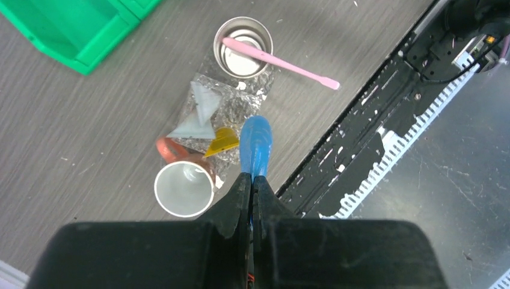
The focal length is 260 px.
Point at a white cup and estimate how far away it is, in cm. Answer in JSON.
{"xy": [183, 183], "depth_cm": 43.0}
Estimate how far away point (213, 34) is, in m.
0.414
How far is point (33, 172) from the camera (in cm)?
45.0
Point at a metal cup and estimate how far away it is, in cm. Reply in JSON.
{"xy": [241, 28], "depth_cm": 36.8}
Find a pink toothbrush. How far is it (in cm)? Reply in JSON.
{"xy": [236, 45], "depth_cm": 35.6}
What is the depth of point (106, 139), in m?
0.443
